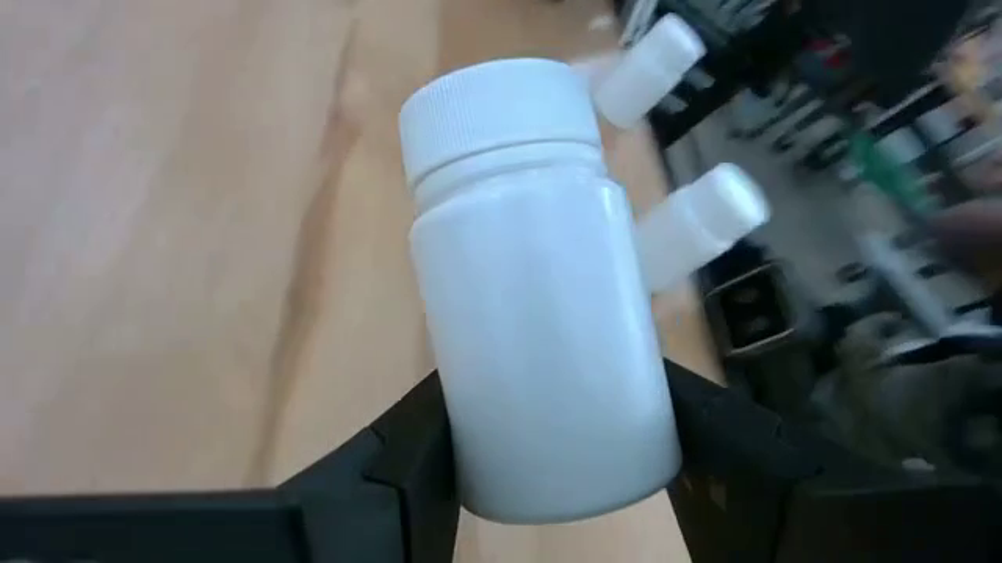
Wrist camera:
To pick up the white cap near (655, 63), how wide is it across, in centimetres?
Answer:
3.9 cm.
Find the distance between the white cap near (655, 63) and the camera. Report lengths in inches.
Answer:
13.0 in.
